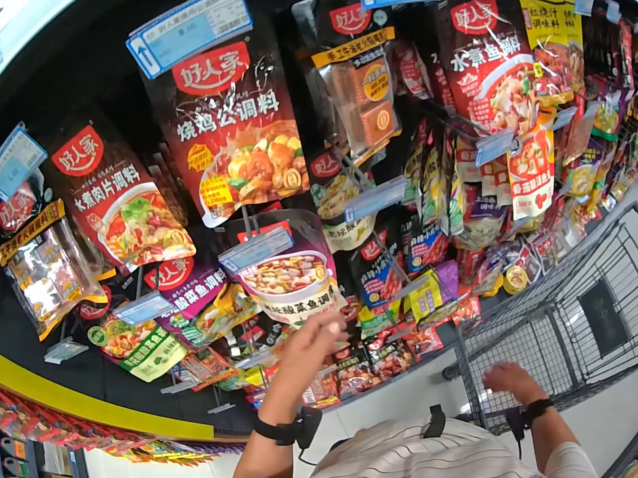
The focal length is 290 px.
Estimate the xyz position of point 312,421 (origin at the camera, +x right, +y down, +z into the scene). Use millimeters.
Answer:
(-12, 275, 379)

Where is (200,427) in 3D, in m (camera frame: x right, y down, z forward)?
(-0.352, 0.550, 0.673)

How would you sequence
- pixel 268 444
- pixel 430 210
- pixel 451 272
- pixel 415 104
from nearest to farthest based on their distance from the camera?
pixel 268 444 < pixel 415 104 < pixel 430 210 < pixel 451 272

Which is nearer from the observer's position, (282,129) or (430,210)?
(282,129)

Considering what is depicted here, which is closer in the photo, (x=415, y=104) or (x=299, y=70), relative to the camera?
(x=299, y=70)

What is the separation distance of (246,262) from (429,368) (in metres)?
1.302

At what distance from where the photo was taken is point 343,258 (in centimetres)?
68.2

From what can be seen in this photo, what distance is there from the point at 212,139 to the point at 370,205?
0.694 feet

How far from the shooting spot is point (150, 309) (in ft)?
1.063

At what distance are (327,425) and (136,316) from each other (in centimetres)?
134.5

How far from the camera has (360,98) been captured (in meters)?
0.338

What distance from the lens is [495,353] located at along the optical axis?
87.9cm

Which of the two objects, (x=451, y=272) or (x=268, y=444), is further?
(x=451, y=272)

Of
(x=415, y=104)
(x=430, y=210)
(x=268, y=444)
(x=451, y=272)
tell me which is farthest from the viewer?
(x=451, y=272)

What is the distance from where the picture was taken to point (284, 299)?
500mm

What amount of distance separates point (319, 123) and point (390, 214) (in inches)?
13.43

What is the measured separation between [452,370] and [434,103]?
1.165 m

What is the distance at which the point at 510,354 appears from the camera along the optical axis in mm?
850

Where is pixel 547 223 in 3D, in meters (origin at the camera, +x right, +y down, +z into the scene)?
(1.144, -0.078, 1.136)

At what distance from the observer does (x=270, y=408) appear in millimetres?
346

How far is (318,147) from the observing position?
49.6cm

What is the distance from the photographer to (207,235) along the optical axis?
460 millimetres

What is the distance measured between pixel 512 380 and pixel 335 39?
25.98 inches
